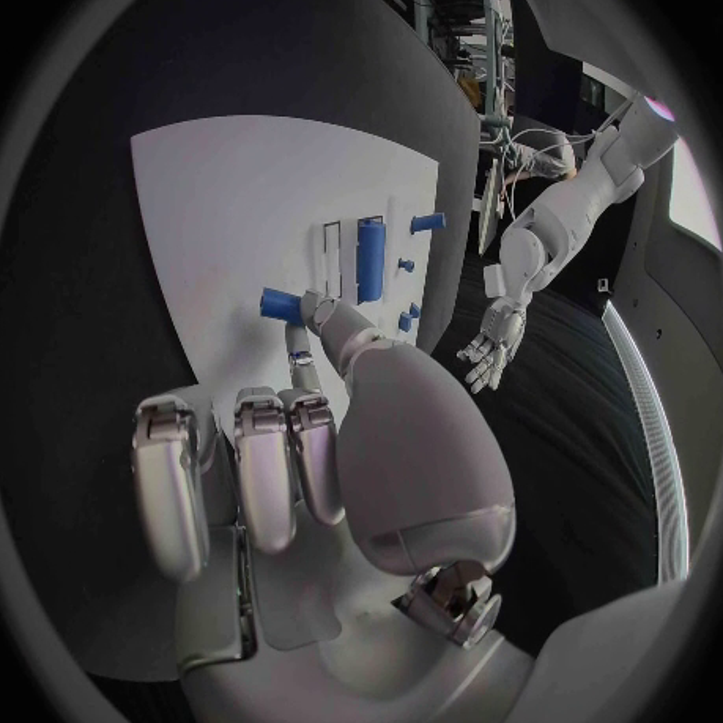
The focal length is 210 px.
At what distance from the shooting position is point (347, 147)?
14.6 centimetres

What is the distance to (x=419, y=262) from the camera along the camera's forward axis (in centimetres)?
33.6

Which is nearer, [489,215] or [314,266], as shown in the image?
[314,266]

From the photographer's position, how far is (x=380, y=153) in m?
0.179

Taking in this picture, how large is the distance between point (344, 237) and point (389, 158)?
0.332 feet

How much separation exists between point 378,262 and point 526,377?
1.351 meters

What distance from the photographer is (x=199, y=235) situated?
3.44 inches

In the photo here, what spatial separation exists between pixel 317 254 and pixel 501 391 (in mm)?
1185

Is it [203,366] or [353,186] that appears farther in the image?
[353,186]

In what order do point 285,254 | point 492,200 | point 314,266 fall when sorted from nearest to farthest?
point 285,254 → point 314,266 → point 492,200

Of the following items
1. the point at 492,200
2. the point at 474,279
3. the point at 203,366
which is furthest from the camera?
the point at 474,279

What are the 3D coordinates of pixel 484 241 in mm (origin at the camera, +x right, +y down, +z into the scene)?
(967, -754, 1409)

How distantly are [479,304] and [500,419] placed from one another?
1.020 meters

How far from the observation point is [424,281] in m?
0.392

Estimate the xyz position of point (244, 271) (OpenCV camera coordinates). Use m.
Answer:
(-0.074, -0.047, 0.119)

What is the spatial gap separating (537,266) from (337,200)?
321 mm

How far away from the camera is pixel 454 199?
416mm

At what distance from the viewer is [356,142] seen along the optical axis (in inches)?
5.98

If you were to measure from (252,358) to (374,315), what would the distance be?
0.165 meters

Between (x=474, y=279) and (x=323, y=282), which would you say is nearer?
(x=323, y=282)

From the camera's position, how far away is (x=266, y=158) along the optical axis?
0.102 metres

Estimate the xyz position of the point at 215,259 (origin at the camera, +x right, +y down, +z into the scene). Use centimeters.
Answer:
(-8.5, -4.8, 10.0)

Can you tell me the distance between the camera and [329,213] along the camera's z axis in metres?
0.158
